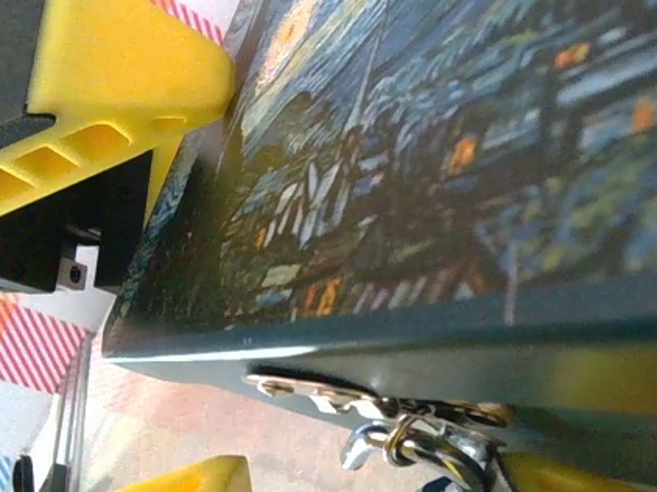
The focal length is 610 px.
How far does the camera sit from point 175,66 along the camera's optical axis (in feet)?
0.404

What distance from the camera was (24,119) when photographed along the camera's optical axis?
0.112 metres

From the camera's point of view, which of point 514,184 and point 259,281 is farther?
point 259,281

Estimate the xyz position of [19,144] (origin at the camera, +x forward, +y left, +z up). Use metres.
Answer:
(0.117, 0.058, 0.019)

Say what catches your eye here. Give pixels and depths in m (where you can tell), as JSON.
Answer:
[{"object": "silvery shackle", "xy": [446, 452]}, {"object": "Starry-Night tin", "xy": [519, 114], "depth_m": 0.039}]

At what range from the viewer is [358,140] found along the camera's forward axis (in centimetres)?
5.9

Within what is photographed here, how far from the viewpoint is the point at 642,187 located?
0.028 metres

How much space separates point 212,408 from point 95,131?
0.565ft

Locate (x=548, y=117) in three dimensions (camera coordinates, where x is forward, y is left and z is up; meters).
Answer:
(0.036, -0.013, 0.008)

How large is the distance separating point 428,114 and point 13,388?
725mm

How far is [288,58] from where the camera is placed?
9.8 cm

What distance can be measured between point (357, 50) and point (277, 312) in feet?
0.107

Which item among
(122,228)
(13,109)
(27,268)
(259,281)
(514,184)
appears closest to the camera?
(514,184)

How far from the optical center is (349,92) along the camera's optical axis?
2.67 inches

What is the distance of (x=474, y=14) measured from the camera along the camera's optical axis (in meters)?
0.050

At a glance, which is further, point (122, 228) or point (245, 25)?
point (122, 228)

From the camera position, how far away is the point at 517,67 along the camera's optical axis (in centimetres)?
4.1
